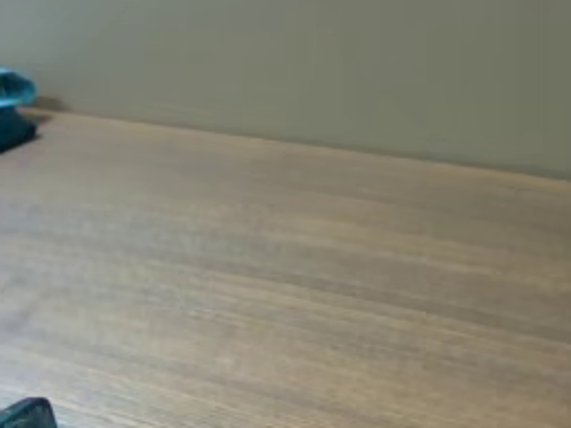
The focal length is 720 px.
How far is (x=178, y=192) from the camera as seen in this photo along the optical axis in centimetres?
62.8

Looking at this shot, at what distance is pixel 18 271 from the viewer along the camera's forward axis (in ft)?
1.748

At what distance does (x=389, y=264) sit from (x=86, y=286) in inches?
7.97

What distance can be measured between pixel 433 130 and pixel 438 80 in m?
0.049

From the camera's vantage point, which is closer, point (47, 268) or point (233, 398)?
point (233, 398)

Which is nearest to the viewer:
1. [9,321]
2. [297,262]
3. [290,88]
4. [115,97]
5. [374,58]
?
[9,321]

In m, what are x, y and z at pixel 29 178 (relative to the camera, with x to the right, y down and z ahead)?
(-0.219, -0.032, 0.673)

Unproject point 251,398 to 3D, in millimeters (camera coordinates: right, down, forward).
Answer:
(-16, 97, 393)

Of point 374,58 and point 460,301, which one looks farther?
point 374,58

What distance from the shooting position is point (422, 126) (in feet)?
2.096

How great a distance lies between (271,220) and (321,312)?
13.2 cm

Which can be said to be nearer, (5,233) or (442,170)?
(5,233)

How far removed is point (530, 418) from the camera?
35.5 centimetres

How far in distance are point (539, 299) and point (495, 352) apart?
0.210 feet

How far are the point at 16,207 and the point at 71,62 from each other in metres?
0.238

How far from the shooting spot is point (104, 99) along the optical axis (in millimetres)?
807

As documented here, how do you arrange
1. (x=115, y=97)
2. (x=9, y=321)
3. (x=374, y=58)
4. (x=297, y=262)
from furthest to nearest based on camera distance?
1. (x=115, y=97)
2. (x=374, y=58)
3. (x=297, y=262)
4. (x=9, y=321)

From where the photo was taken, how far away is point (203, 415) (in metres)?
0.385

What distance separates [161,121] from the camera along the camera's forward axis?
783mm

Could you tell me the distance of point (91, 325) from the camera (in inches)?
18.31

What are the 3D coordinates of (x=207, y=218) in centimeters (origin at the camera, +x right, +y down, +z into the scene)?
(-5.8, 0.3, 58.3)

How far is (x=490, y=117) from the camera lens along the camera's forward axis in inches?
23.78

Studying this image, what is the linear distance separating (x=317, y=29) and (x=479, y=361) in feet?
1.182
